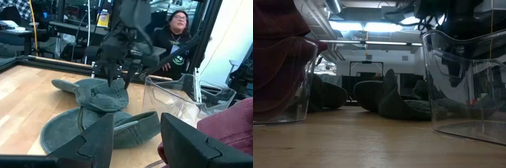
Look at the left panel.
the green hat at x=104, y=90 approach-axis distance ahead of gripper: 35.0cm
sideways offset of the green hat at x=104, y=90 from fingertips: Left: 4.6cm
